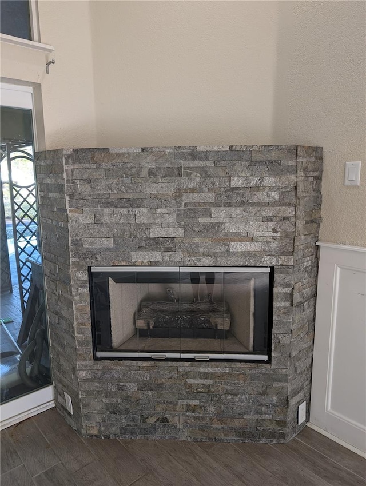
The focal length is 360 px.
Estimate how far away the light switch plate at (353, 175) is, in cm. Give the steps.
Edge pixels: (353, 161), (352, 186)
Real span ≈ 12.4 cm
Span in the image = √((353 - 352)² + (186 - 161)²) = 25 px
Depth = focal length · real span / span in the image = 360 · 12.4 / 25 = 178.6 cm
